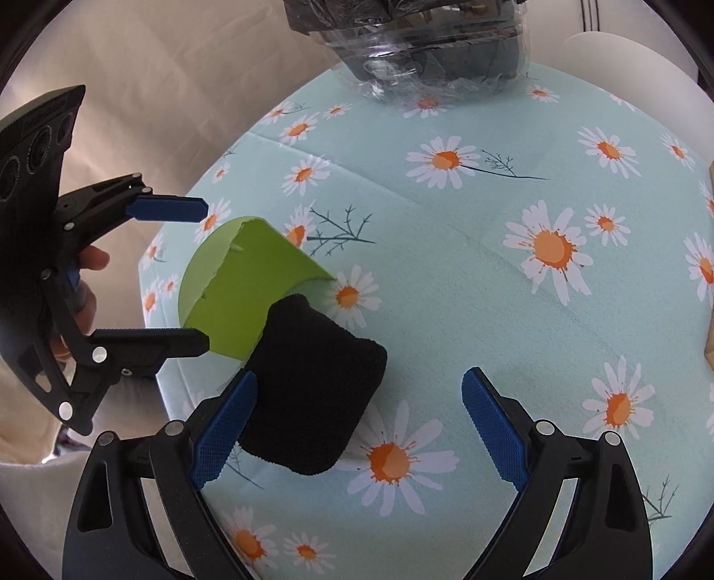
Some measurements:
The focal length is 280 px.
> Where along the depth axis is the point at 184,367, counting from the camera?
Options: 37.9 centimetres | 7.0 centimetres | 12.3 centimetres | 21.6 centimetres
21.6 centimetres
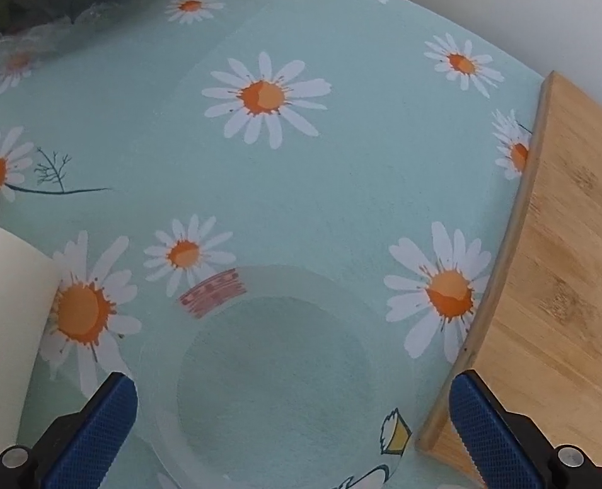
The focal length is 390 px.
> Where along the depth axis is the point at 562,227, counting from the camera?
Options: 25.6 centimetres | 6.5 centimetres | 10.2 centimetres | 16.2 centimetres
16.2 centimetres
